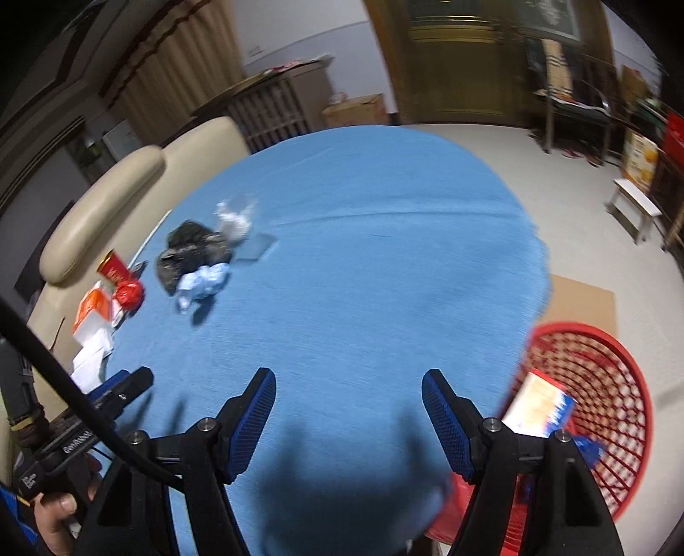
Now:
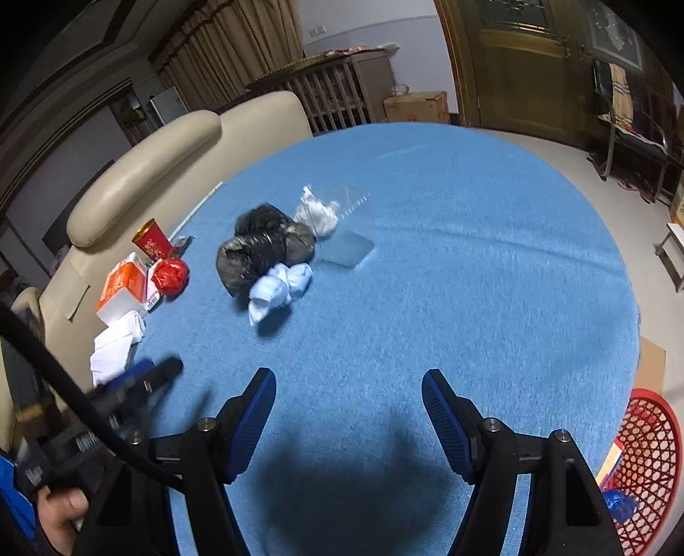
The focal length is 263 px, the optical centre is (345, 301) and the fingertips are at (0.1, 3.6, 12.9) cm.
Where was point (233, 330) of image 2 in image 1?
[176, 325]
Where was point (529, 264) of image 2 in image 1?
[405, 226]
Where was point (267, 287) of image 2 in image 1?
[188, 280]
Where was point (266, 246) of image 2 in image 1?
[191, 252]
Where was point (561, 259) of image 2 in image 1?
[441, 215]
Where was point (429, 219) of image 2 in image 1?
[321, 209]
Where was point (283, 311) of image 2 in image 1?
[208, 301]
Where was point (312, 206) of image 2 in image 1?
[225, 217]
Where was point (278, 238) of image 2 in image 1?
[201, 245]
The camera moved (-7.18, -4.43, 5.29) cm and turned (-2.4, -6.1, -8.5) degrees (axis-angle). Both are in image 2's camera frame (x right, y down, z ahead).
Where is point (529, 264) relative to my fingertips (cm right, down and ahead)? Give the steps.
Same point in image 1: (405, 226)
Lens distortion: too large to triangulate
Depth by eye ~ 20.7 cm
Right of the camera ~ 17.7 cm
Down from the camera ~ -3.5 cm
Offset = (right, down, depth) - fingertips = (17.7, -3.5, 20.7) - (0.1, 3.6, 12.9) = (17.6, -7.1, 7.8) cm
Is that point where the fingertips would close? no
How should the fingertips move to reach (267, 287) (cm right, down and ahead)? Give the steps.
Same point in image 1: (188, 280)
Lens distortion: too large to triangulate
Depth by eye ~ 20.6 cm
Right of the camera = (x - centre x) * depth / focal length = (267 - 345) * 20.6 / 263 = -6.1 cm
Down from the camera = (y - centre y) * depth / focal length = (287 - 301) * 20.6 / 263 = -1.1 cm
Offset = (right, down, depth) - fingertips = (-6.1, -1.1, 20.6) - (0.1, 3.6, 12.9) = (-6.2, -4.7, 7.7) cm
Is that point where the fingertips would close? no
